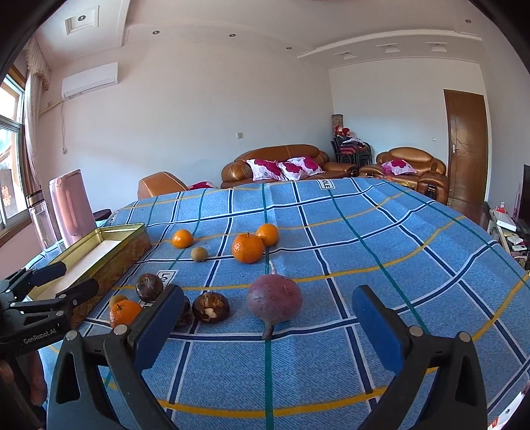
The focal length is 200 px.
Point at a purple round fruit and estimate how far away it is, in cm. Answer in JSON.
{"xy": [274, 303], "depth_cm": 16.8}
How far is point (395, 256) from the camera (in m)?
0.245
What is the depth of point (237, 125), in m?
2.770
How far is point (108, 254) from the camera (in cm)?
25.5
